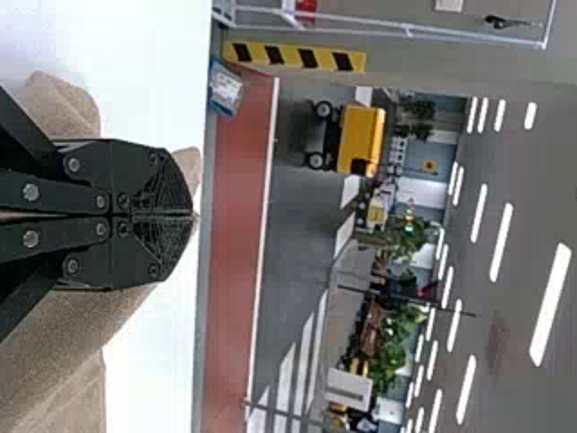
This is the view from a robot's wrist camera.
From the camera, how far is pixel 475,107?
1087cm
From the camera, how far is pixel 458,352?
758cm
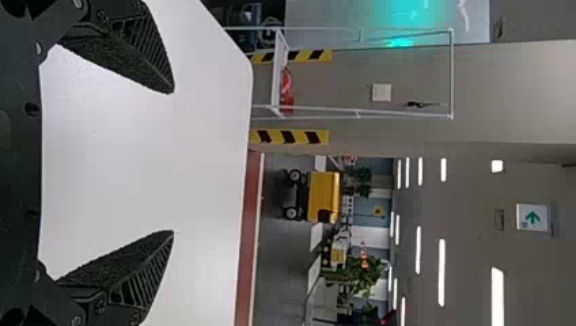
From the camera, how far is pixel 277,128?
225cm
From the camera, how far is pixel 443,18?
214cm
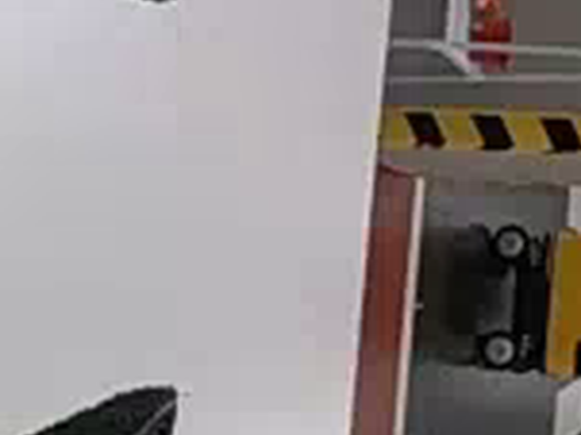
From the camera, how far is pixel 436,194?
340cm
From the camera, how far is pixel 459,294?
379cm
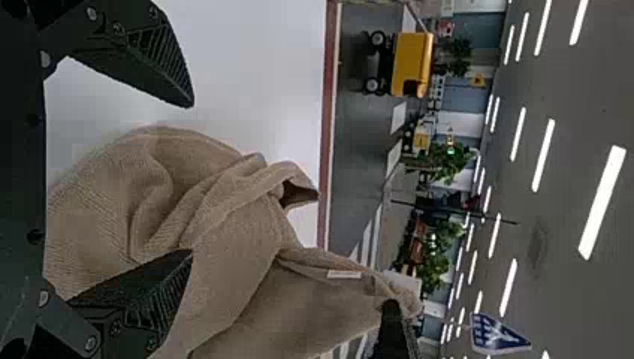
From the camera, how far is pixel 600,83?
395cm
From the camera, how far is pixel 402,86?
388cm
